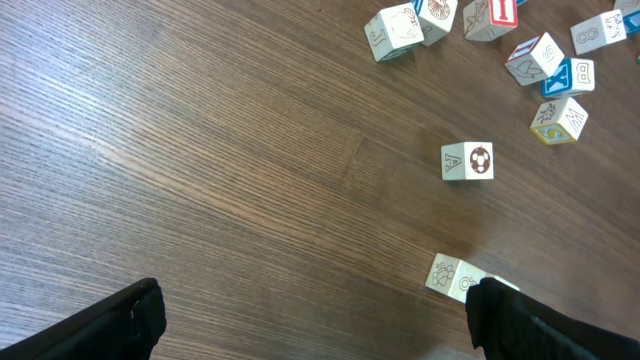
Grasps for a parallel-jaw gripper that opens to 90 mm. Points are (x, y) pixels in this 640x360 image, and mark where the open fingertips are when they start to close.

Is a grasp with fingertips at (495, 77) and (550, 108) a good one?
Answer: No

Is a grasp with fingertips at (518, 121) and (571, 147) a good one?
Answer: Yes

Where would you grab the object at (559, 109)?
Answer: [[527, 111], [562, 149]]

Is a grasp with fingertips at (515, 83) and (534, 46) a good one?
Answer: Yes

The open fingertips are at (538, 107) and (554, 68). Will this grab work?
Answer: No

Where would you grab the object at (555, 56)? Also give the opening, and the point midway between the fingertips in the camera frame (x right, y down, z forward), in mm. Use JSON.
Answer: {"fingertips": [[508, 42], [540, 83]], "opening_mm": 53, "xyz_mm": [198, -114, 312]}

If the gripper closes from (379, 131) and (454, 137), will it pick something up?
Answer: No

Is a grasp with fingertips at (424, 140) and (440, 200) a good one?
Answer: No

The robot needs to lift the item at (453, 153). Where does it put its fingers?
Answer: [[454, 133], [467, 191]]

